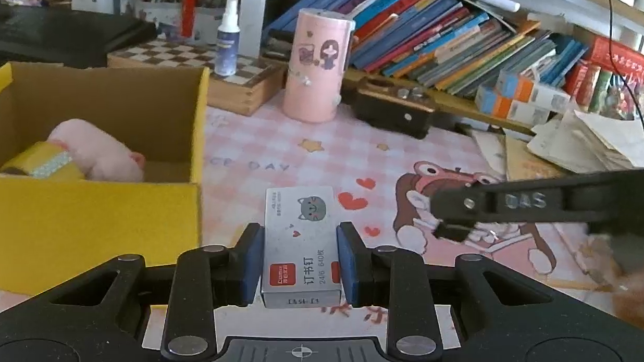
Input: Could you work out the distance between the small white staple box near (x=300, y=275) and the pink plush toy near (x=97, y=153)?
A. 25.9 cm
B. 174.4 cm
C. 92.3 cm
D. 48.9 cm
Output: A
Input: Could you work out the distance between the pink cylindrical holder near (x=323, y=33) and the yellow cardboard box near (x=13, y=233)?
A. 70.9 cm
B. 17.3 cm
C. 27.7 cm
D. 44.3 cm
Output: D
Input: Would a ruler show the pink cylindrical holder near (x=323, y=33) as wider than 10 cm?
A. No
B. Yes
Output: A
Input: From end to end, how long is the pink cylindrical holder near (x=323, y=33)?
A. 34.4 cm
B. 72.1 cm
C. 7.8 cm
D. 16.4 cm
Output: D
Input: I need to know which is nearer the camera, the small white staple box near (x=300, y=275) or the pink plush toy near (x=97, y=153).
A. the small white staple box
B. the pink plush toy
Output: A
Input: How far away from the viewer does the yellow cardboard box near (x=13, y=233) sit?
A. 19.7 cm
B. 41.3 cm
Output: A
